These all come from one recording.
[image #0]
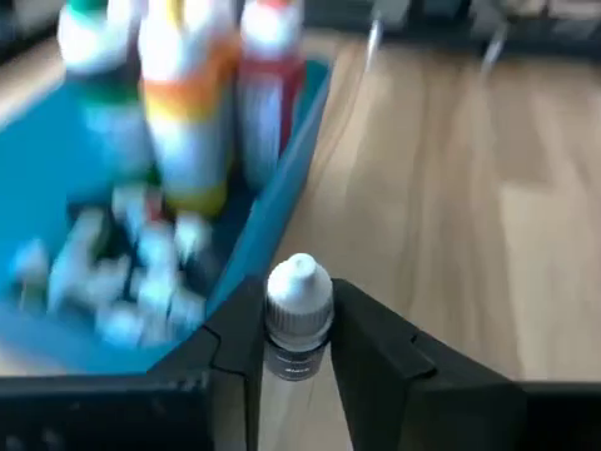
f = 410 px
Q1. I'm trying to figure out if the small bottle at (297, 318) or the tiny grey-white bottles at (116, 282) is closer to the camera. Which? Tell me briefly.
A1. The nearer one is the small bottle.

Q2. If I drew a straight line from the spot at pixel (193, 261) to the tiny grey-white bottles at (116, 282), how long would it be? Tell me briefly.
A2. Estimated: 3.5 centimetres.

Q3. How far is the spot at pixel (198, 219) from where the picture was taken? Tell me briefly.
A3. The spot at pixel (198, 219) sits about 20.7 centimetres away.

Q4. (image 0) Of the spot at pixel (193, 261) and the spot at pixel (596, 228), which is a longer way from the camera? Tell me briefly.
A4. the spot at pixel (596, 228)

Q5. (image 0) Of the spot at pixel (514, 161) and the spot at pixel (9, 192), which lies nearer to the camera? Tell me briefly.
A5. Closer: the spot at pixel (9, 192)

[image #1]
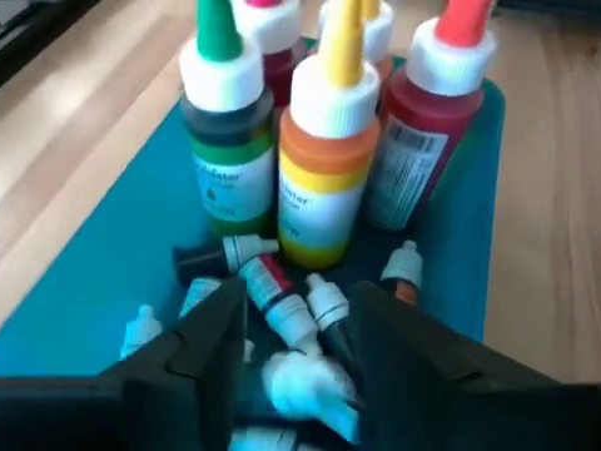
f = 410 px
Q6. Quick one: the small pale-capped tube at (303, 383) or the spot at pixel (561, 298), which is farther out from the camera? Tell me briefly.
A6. The spot at pixel (561, 298) is the farther one.

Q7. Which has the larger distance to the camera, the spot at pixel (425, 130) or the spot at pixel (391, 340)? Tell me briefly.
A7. The more distant is the spot at pixel (425, 130).

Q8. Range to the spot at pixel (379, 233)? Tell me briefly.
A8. The spot at pixel (379, 233) sits about 20.8 centimetres away.

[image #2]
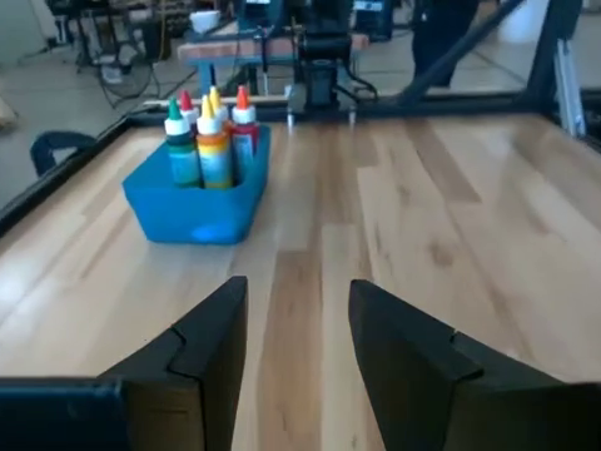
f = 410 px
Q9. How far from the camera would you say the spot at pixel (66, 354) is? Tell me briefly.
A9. That's 29.5 centimetres.

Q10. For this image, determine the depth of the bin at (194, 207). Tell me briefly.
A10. 38.9 centimetres from the camera.

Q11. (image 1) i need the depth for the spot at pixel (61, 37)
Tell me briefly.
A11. Its depth is about 30.1 centimetres.

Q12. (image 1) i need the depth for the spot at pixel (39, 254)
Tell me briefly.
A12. About 19.3 centimetres from the camera.

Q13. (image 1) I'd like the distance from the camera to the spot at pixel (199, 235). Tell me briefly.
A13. I'd say 19.7 centimetres.

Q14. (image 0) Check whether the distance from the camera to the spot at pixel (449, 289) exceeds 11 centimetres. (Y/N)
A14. Y

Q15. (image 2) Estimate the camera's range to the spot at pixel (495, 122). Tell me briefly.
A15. Depth: 68.7 centimetres.

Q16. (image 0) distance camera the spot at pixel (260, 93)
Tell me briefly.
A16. Close to 19.3 centimetres.

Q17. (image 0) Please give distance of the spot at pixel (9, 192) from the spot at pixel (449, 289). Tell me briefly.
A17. Looks like 20.9 centimetres.

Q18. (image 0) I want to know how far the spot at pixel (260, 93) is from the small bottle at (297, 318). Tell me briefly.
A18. 13.5 centimetres

